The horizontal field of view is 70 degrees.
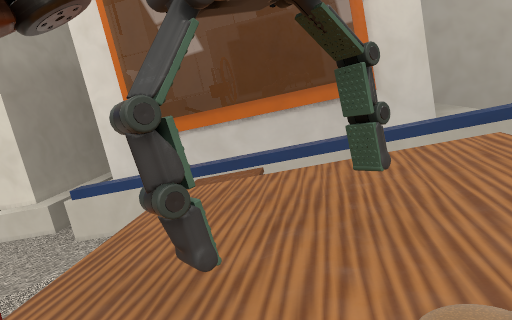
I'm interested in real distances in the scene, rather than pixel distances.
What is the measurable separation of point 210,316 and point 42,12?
39.4 cm

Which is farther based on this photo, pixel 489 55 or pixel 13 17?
pixel 489 55

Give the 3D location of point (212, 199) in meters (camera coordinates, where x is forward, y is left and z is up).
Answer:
(0.926, 0.111, -0.101)

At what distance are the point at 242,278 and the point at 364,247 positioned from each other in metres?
0.170

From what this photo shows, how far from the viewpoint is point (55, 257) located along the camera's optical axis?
3506 mm

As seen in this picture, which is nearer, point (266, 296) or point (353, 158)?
point (353, 158)

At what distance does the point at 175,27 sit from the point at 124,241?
0.665 meters

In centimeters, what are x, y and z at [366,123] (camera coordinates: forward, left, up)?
(24.5, -7.5, 2.5)

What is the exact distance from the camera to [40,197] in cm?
479.8

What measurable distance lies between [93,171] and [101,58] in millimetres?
2746

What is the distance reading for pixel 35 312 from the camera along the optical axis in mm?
516

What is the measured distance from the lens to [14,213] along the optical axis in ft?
14.578

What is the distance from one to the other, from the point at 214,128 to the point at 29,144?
2.747m

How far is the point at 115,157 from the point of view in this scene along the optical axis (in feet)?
13.090

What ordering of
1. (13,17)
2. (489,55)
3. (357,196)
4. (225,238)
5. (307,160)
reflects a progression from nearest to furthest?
(13,17) < (225,238) < (357,196) < (307,160) < (489,55)

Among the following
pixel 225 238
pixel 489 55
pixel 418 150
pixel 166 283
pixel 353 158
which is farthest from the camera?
pixel 489 55

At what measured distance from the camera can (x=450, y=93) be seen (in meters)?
5.919

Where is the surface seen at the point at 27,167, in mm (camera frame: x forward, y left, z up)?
(4680, 2940, -96)

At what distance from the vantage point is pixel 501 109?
3.015 meters

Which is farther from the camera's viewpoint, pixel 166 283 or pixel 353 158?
pixel 166 283

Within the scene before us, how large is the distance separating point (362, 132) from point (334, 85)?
131.47 inches

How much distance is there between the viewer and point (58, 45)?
5.714m

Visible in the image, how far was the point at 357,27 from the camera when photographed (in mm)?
3317
